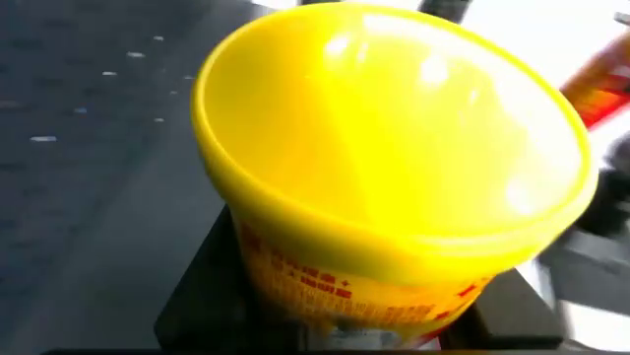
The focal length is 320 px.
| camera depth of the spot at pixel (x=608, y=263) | 18.0 inches |
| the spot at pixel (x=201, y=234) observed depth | 10.6 inches |
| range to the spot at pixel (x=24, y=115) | 7.5 inches |
